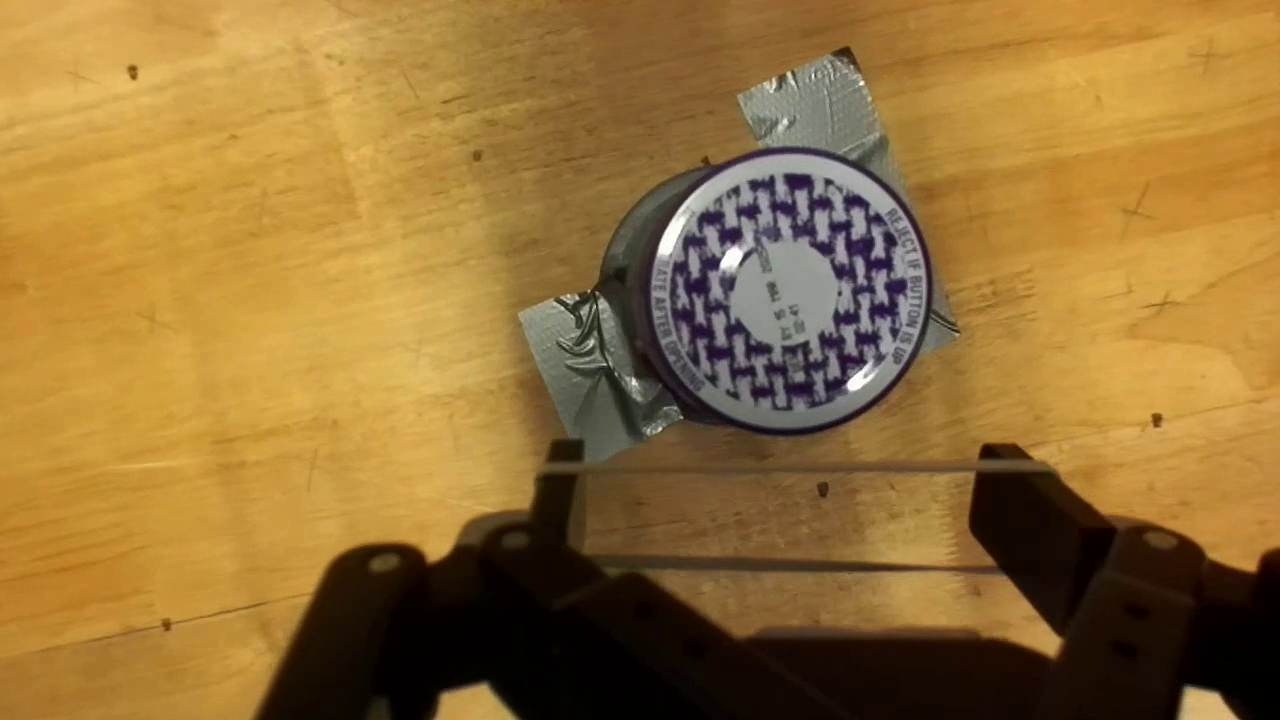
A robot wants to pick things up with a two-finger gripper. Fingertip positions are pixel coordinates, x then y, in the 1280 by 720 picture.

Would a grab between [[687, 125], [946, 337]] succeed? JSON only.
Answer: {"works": true}

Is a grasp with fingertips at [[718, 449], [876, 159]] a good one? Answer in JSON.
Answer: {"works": true}

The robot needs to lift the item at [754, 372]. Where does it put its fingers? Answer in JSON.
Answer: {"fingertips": [[759, 456], [778, 123]]}

